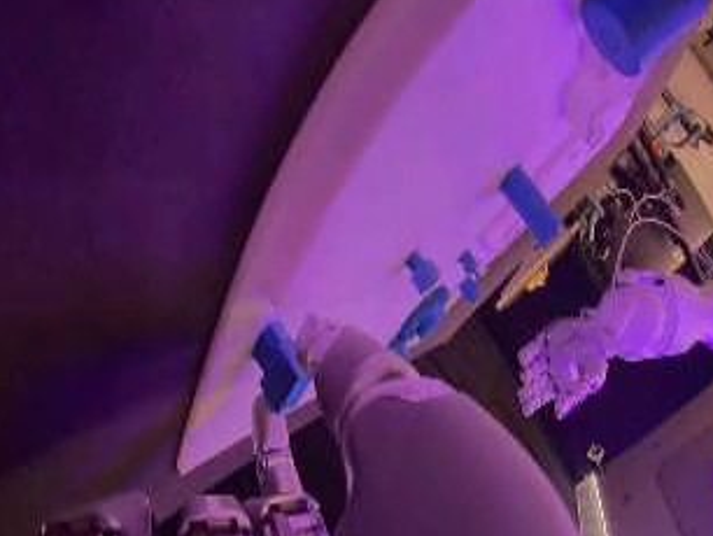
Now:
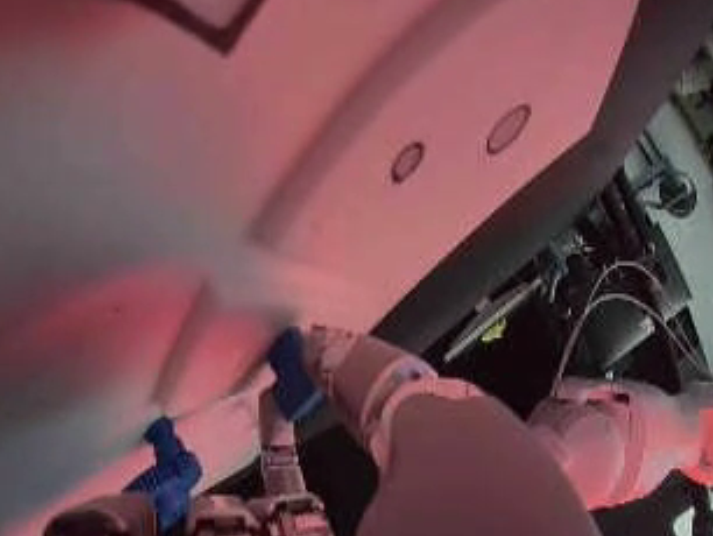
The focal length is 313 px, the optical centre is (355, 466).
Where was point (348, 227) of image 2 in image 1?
[550, 177]
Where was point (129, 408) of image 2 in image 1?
[476, 232]
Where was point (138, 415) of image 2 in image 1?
[472, 239]
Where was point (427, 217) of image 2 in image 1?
[561, 176]
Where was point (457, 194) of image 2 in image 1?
[572, 165]
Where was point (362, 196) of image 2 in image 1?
[558, 167]
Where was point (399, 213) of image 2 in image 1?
[559, 173]
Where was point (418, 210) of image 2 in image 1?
[562, 173]
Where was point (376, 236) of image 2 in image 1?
[550, 182]
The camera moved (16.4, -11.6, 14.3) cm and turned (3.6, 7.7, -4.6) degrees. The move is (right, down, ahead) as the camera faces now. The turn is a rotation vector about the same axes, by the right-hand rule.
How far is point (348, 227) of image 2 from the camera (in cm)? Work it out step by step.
In image 1: (550, 177)
Lens distortion: too large to triangulate
Depth by eye ≈ 9.4 cm
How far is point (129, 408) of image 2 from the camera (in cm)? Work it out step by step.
In image 1: (476, 232)
Lens distortion: too large to triangulate
Depth by eye ≈ 9.7 cm
